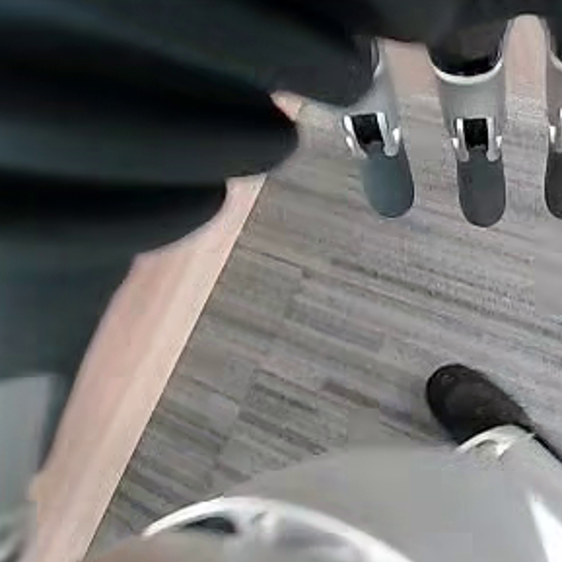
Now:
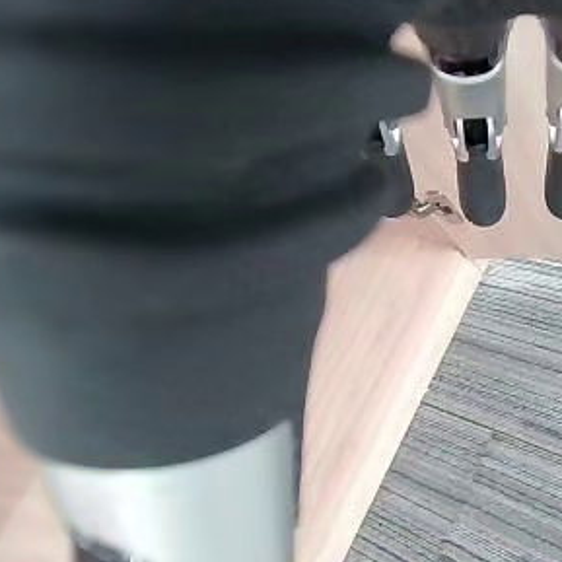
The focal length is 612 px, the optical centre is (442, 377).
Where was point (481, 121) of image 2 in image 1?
on the gripper
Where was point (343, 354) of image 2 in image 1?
hidden
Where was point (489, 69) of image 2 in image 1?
on the gripper
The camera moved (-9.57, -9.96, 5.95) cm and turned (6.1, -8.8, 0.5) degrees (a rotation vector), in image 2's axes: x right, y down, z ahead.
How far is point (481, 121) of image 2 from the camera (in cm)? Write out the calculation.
Same point in image 1: it moves with the camera, so can't triangulate
Depth by eye ≈ 15.7 cm
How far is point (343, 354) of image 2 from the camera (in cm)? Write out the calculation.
Same point in image 1: hidden, so can't triangulate
Depth by eye ≈ 65.3 cm
